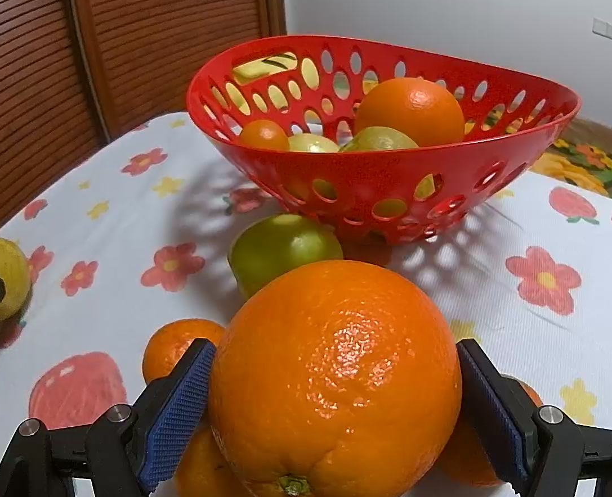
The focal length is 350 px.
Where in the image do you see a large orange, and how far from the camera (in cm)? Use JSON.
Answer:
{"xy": [334, 389], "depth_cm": 7.3}

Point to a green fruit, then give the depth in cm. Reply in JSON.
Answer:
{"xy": [281, 251], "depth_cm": 15.1}

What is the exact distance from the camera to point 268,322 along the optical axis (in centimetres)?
8.9

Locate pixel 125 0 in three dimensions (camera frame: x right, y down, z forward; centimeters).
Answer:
(-45.7, -60.1, 60.1)

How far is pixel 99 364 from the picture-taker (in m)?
0.163

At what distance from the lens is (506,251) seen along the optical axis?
7.78 inches

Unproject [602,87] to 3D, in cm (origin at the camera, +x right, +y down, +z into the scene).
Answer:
(160.2, -90.1, 122.3)

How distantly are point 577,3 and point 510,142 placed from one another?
79.11 inches

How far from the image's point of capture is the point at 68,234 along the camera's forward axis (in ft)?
0.845

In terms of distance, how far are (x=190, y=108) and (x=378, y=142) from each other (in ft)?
0.342

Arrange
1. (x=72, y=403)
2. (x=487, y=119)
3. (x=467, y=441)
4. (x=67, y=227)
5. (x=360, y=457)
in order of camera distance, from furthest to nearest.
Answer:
(x=67, y=227)
(x=487, y=119)
(x=72, y=403)
(x=467, y=441)
(x=360, y=457)

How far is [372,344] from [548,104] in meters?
0.199

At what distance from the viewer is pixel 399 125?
8.17 inches

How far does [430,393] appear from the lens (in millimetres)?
76

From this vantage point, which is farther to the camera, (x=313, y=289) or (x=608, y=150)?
(x=608, y=150)

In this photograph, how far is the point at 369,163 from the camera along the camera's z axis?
116 mm

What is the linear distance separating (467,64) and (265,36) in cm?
109.1

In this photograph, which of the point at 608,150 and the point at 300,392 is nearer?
the point at 300,392

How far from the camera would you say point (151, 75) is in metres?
0.772

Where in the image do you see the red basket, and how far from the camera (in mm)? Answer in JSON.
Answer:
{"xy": [512, 113], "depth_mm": 206}
